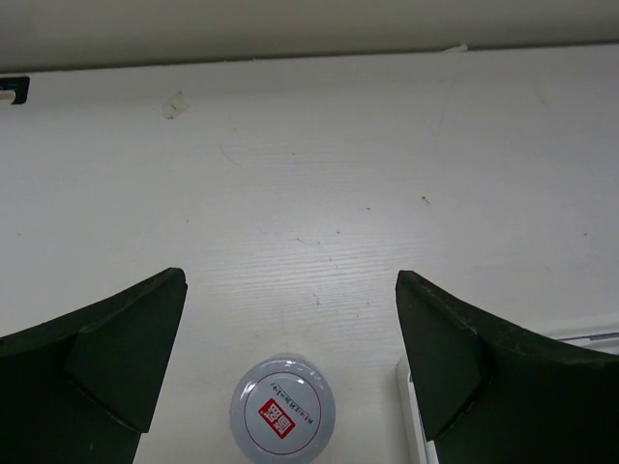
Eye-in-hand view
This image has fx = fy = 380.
Q1. Is the surface at column 251, row 21 less than 68 centimeters away from where the picture was taken?
A1. yes

Q2. Is the surface at column 75, row 320 less than 5 centimeters away from where the picture was taken?
A2. no

Q3. Is the surface at column 50, row 226 less than 80 centimeters away from where the picture was taken?
A3. yes

Q4. Is the surface at column 523, row 344 less than 3 centimeters away from where the picture was taken?
A4. no

Q5. Is the surface at column 483, row 222 less than 80 centimeters away from where the picture was taken?
A5. yes

Q6. Is the surface at column 233, row 262 less than 80 centimeters away from where the picture was taken?
A6. yes

Q7. Is the separation between the surface at column 384, row 46 and the camera under 20 centimeters?
A7. no

Q8. Distance from the surface at column 483, row 222 to the surface at column 233, row 262 (cm)? A rough figure will do.
A8. ~23 centimeters

